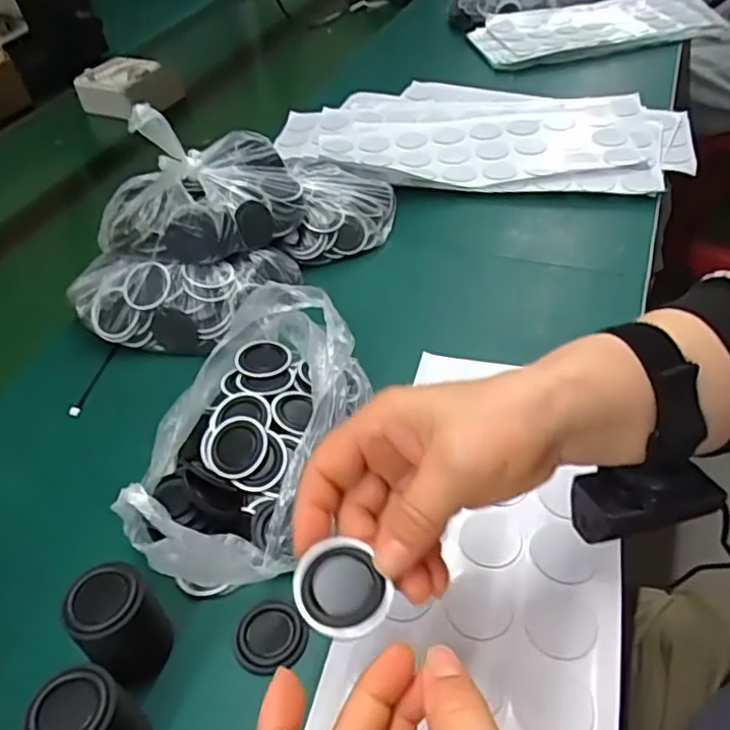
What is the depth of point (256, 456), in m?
0.36
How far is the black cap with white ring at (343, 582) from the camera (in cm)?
26.4
